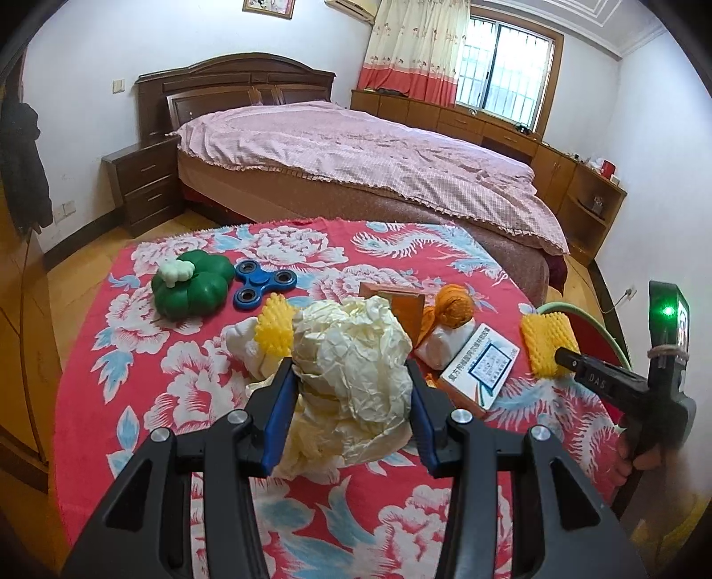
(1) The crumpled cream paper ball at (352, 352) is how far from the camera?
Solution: 9.4 centimetres
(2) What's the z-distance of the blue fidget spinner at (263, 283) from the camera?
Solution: 27.1 centimetres
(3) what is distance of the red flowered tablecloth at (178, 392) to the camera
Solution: 17.6 centimetres
